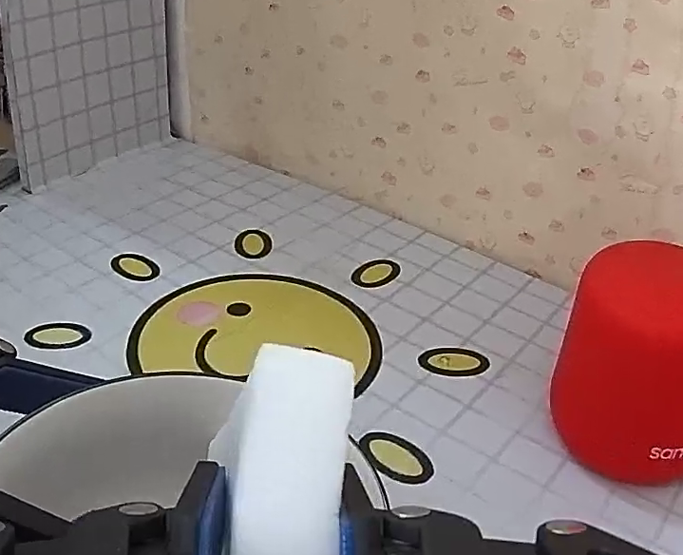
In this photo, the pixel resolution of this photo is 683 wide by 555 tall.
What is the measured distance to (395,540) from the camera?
0.096 m

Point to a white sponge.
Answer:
[294,450]

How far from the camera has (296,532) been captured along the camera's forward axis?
0.109 meters

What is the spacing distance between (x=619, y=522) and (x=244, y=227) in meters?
0.280

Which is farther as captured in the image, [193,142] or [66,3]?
[193,142]

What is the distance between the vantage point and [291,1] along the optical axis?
43.6 cm

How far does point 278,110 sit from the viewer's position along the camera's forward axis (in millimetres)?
486

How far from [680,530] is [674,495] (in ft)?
0.063

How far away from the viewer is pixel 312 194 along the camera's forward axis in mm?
480

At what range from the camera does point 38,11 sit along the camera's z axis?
417 mm

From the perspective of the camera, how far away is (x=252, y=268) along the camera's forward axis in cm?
39.4

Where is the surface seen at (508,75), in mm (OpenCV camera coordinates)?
(92, -110, 370)

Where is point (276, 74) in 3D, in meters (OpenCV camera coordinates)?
(-0.043, -0.140, 0.473)

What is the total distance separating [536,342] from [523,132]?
0.116 metres

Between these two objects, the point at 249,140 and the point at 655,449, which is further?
the point at 249,140

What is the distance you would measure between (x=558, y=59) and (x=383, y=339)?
17.1 cm

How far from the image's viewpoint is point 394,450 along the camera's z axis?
0.930ft

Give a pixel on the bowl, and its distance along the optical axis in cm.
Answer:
(89, 441), 20.1 cm
